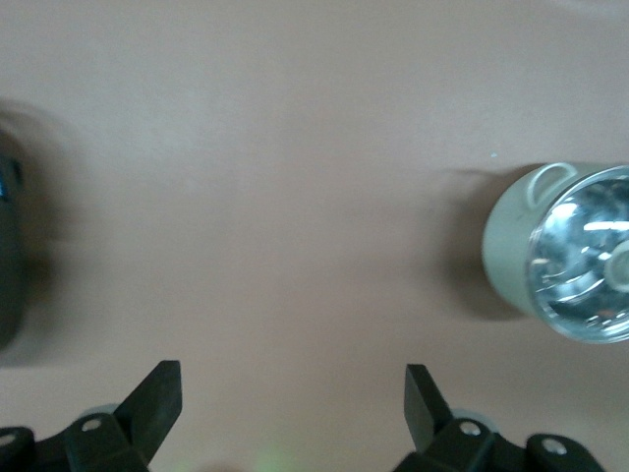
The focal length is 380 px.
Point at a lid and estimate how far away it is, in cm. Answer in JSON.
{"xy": [577, 265], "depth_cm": 56.9}
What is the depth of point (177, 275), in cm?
60.3
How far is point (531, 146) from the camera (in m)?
0.60
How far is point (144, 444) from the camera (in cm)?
12.5
